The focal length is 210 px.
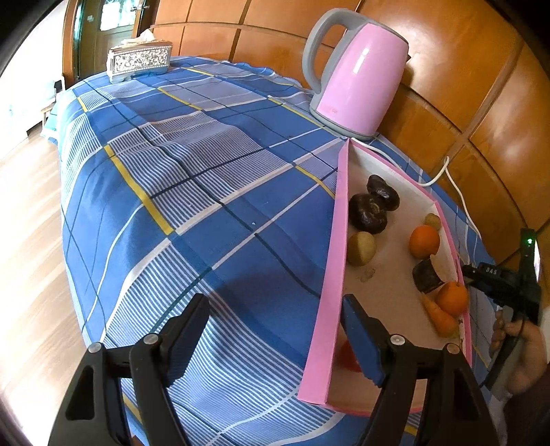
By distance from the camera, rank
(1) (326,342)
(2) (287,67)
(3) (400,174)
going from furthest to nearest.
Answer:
(2) (287,67)
(3) (400,174)
(1) (326,342)

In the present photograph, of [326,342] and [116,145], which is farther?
[116,145]

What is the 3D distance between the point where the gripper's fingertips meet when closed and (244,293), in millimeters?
19

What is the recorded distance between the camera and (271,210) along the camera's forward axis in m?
0.177

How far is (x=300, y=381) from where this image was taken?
0.364ft

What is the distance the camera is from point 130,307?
0.117m

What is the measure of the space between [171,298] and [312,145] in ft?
0.855

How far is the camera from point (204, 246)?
0.140 metres

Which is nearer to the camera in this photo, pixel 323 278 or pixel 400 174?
pixel 323 278

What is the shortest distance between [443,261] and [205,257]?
285 mm

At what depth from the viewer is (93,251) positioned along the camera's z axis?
0.466ft

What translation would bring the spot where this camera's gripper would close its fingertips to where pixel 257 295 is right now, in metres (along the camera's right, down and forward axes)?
(-0.011, 0.003, 0.005)

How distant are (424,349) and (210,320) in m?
0.116

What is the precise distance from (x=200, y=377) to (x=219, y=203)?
131 millimetres

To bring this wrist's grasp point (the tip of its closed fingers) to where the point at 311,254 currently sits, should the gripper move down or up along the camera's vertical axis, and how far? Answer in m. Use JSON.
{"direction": "up", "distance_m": 0.022}

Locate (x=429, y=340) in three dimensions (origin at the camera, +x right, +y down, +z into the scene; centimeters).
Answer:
(15.3, 10.0, 14.7)

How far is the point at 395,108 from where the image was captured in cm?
39.0

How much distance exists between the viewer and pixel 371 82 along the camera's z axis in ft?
0.841

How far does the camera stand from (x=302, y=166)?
0.233 m

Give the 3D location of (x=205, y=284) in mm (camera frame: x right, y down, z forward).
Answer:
(-44, 29, 127)

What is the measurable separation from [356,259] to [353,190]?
0.106 metres

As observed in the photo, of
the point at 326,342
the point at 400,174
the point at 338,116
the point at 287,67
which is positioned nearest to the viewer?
the point at 326,342

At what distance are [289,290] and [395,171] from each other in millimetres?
252

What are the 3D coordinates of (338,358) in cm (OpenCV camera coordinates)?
(4.2, 7.7, 11.6)

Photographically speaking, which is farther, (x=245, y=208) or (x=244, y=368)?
(x=245, y=208)

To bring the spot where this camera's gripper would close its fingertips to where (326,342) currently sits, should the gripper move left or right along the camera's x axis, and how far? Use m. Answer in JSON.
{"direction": "right", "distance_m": 0.029}

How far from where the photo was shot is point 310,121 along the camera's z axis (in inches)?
13.07
